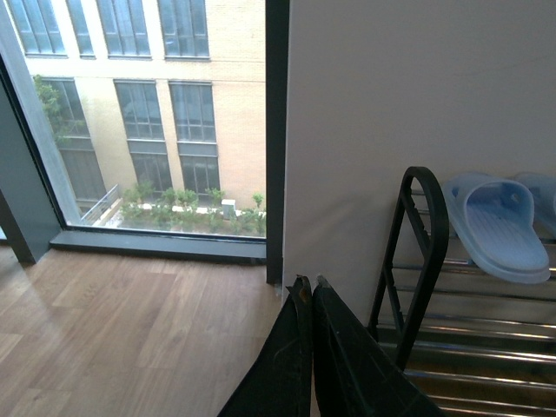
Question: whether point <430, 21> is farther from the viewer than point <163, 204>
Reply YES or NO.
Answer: NO

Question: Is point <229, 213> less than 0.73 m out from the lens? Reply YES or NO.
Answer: NO

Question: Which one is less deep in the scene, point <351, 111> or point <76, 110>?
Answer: point <351, 111>

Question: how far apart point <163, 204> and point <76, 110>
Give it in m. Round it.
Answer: 0.38

